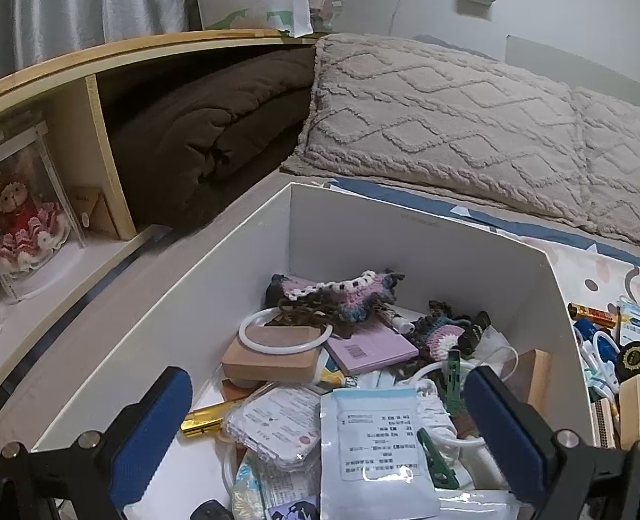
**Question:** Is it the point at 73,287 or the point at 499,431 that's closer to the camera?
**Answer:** point at 499,431

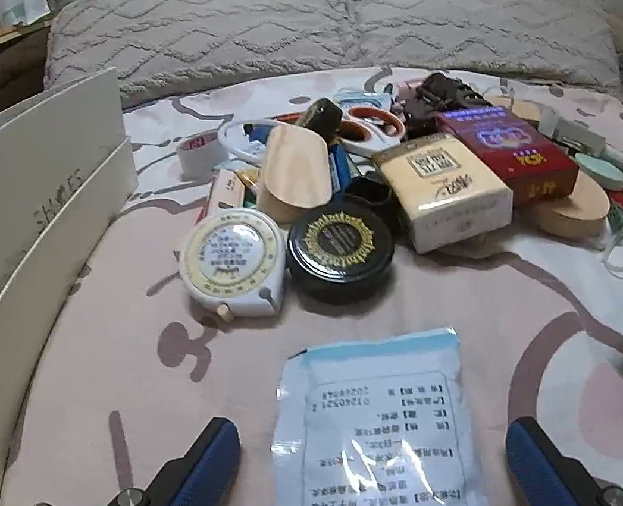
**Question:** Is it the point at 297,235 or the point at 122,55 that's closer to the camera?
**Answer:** point at 297,235

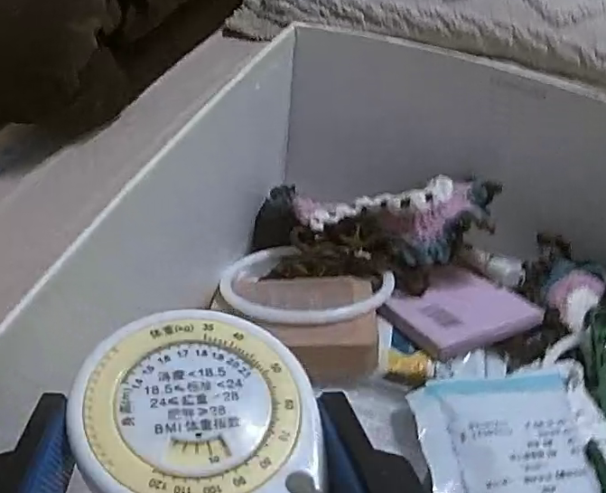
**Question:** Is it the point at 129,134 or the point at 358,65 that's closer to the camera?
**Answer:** point at 358,65

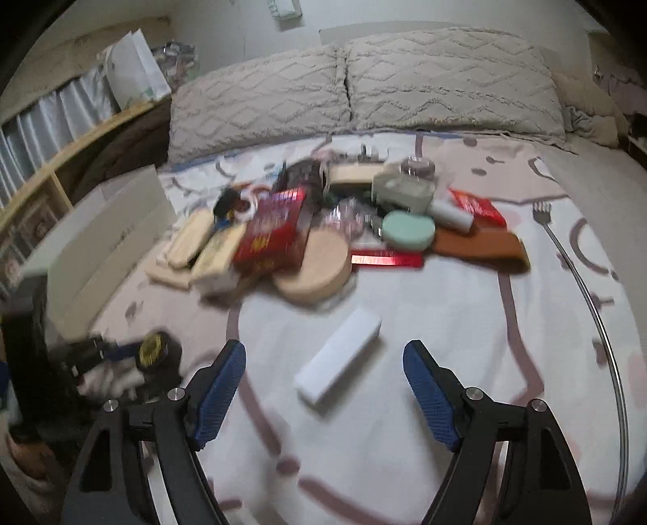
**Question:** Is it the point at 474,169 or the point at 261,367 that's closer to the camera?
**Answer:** point at 261,367

